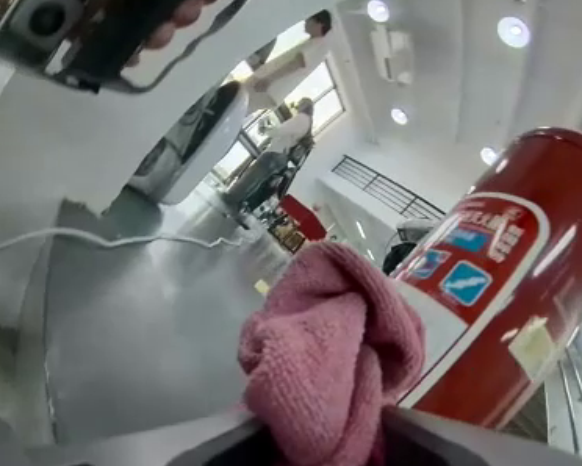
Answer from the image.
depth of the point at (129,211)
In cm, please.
Around 50.8 centimetres.
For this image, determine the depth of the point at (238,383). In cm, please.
Its depth is about 30.2 centimetres.
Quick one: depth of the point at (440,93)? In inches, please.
217.4 inches from the camera.
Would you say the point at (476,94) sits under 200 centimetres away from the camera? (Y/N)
N
